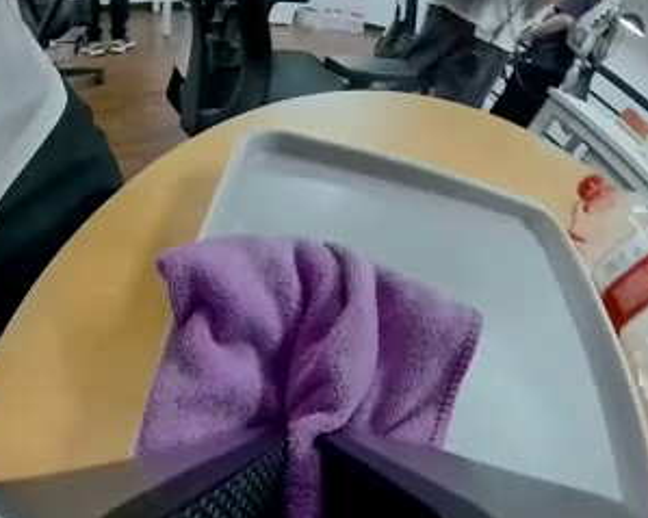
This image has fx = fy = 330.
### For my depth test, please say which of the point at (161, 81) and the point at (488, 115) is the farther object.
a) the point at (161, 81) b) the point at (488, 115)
a

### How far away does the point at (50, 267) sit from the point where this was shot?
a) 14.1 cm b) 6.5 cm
a

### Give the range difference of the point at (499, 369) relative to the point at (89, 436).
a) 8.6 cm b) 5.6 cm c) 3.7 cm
b

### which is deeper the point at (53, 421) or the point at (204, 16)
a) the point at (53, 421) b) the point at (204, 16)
b

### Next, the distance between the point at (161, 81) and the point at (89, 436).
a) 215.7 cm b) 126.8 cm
a

